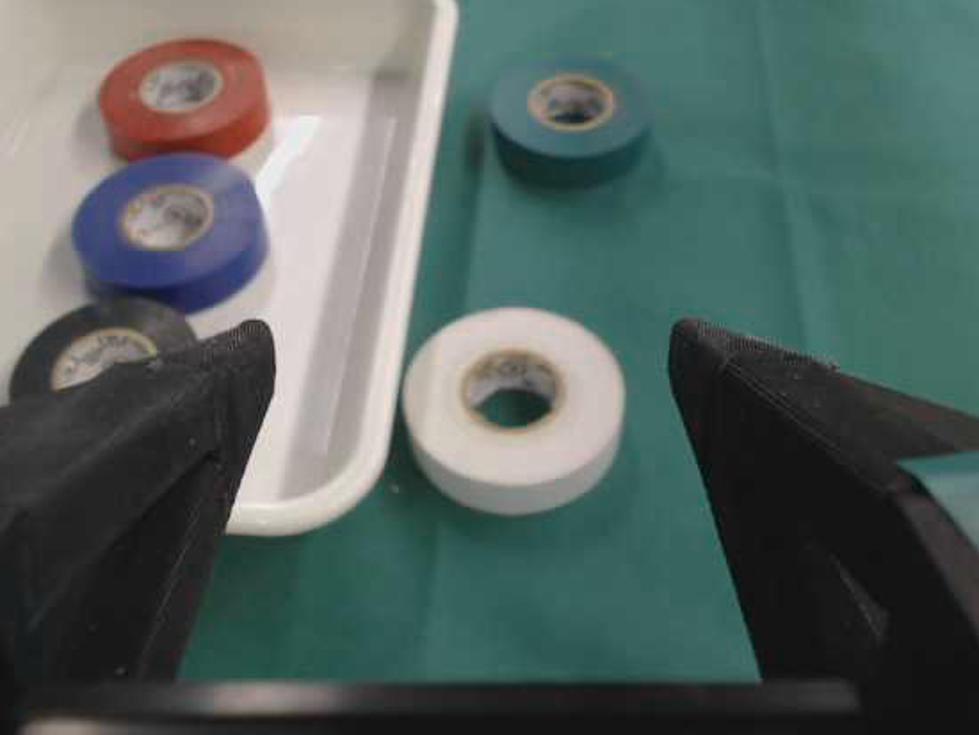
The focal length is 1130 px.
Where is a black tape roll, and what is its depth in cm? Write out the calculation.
Pixel: (107, 333)
Edge pixels: (15, 367), (176, 312)
Span in pixels = √((176 − 15)² + (367 − 312)²) = 170 px
Real span ≈ 5.9 cm
Depth = focal length × real span / span in pixels = 1130 × 5.9 / 170 = 39.2 cm
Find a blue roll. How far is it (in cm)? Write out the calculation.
Pixel: (171, 232)
Edge pixels: (73, 232), (266, 232)
Span in pixels = 266 − 73 = 193 px
Real span ≈ 7.5 cm
Depth = focal length × real span / span in pixels = 1130 × 7.5 / 193 = 43.9 cm
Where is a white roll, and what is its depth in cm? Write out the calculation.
Pixel: (534, 467)
Edge pixels: (404, 411), (623, 411)
Span in pixels = 623 − 404 = 219 px
Real span ≈ 7.4 cm
Depth = focal length × real span / span in pixels = 1130 × 7.4 / 219 = 38.2 cm
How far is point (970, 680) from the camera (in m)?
0.087
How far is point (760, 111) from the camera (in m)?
0.515
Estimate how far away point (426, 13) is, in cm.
51.0
